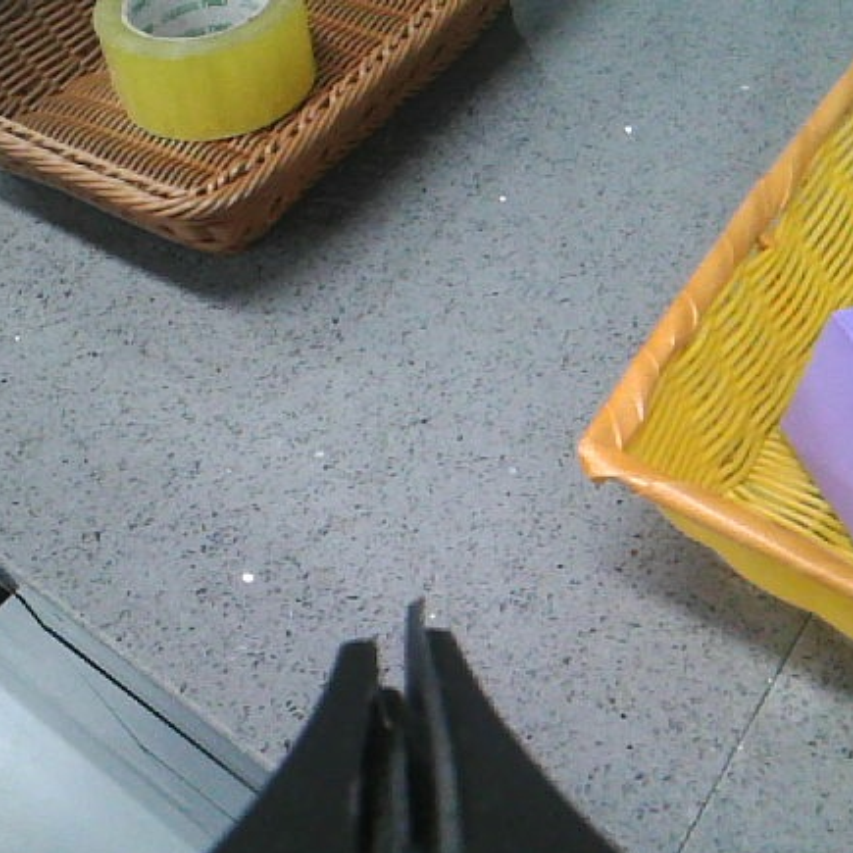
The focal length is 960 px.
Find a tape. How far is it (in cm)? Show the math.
Location: (202, 69)
Endpoints: (110, 70), (314, 70)
Apparent size = 314 - 110 = 204 px
Real size ≈ 10.6 cm
Depth = focal length * real size / apparent size = 960 * 10.6 / 204 = 49.9 cm
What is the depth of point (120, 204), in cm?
42.4
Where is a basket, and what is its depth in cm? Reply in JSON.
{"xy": [848, 224], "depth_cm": 41.2}
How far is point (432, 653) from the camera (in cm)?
10.4
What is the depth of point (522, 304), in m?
0.445
